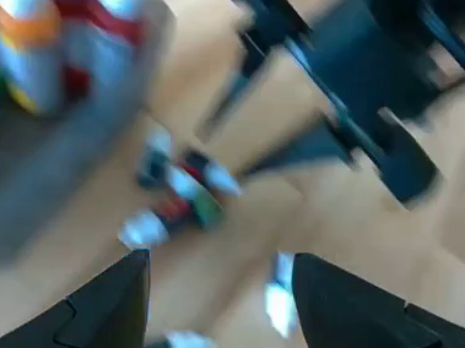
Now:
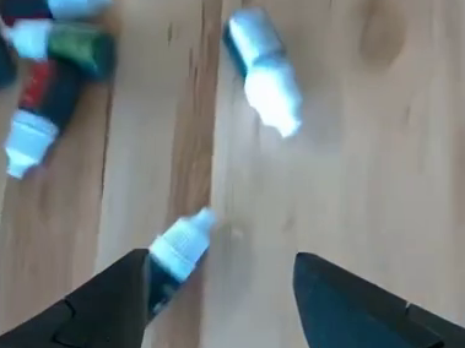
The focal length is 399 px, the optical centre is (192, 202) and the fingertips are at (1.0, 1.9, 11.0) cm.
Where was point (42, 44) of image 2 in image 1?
[187, 190]
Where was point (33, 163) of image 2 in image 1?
[138, 241]
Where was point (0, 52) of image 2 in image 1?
[159, 175]
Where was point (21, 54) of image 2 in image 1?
[172, 184]
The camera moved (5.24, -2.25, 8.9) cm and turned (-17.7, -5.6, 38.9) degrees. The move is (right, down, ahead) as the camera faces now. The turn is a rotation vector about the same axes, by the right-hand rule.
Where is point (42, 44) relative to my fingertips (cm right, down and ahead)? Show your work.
In image 1: (187, 190)
Lens distortion: small
Without the rotation = (187, 190) rotated by (17.7, 5.6, -38.9) degrees = (175, 64)
Disparity in x = 175 - 42 = 133 px
Pixels from centre = 175 - 192 = -17 px
Depth = (focal length · move right - pixels from centre · move ahead) / disparity = (399 · 5.24 - (-17) · 8.9) / 133 = (2090.76 - (-151.3)) / 133 = 2242.06 / 133 = 16.9 cm
Right of the camera = (x - centre x) · depth / focal length = (42 - 192) · 16.9 / 399 = -6.4 cm
Down from the camera = (y - centre y) · depth / focal length = (44 - 202) · 16.9 / 399 = -6.7 cm
From the fingertips = (right, down, depth) - fingertips = (-6.4, -6.7, 16.9) - (1.0, 1.9, 11.0) = (-7.4, -8.6, 5.9) cm
Would the fingertips close on that exact spot? no
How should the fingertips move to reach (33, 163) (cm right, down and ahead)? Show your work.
In image 1: (138, 241)
Lens distortion: small
Without the rotation = (138, 241) rotated by (17.7, 5.6, -38.9) degrees = (170, 139)
Disparity in x = 170 - 33 = 137 px
Pixels from centre = 170 - 192 = -22 px
Depth = (focal length · move right - pixels from centre · move ahead) / disparity = (399 · 5.24 - (-22) · 8.9) / 137 = (2090.76 - (-195.8)) / 137 = 2286.56 / 137 = 16.7 cm
Right of the camera = (x - centre x) · depth / focal length = (33 - 192) · 16.7 / 399 = -6.7 cm
Down from the camera = (y - centre y) · depth / focal length = (163 - 202) · 16.7 / 399 = -1.6 cm
From the fingertips = (right, down, depth) - fingertips = (-6.7, -1.6, 16.7) - (1.0, 1.9, 11.0) = (-7.7, -3.5, 5.7) cm
Would the fingertips close on that exact spot? no
